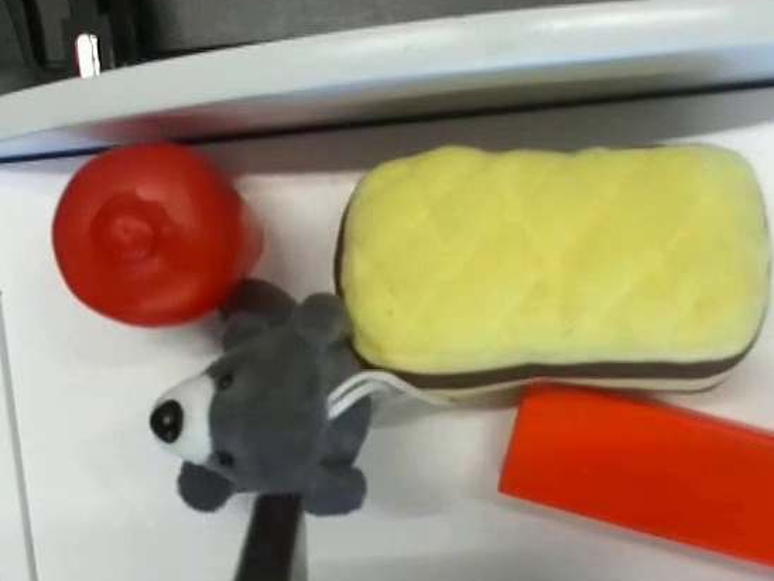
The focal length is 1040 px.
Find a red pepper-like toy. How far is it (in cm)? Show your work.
Pixel: (146, 238)
Endpoints: (82, 168), (220, 306)
Apparent size = √((220 − 82)² + (306 − 168)²) = 195 px
True size ≈ 3.9 cm
Depth = focal length × true size / apparent size = 1040 × 3.9 / 195 = 20.8 cm
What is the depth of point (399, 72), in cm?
19.3
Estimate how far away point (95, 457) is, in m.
0.27
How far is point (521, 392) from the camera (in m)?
0.24
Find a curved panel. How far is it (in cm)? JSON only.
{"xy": [521, 51], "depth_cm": 18.9}
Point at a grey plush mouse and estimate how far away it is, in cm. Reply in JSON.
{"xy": [278, 399], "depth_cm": 20.5}
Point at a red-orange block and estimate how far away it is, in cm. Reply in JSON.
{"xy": [704, 477], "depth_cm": 23.3}
